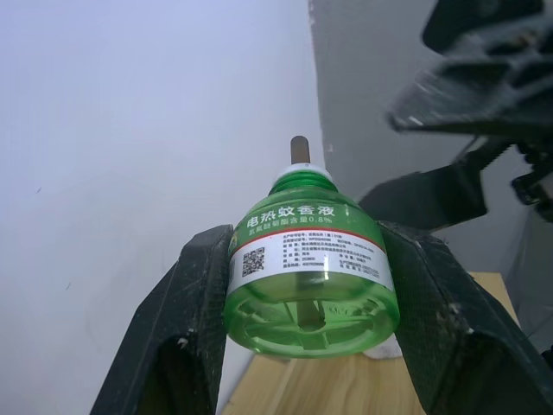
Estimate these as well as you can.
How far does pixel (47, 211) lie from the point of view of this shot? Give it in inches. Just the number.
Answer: 7.6
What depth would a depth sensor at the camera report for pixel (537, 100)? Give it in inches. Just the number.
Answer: 3.3
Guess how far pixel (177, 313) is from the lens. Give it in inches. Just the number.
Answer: 2.4
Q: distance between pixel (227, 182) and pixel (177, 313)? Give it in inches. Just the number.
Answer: 12.3
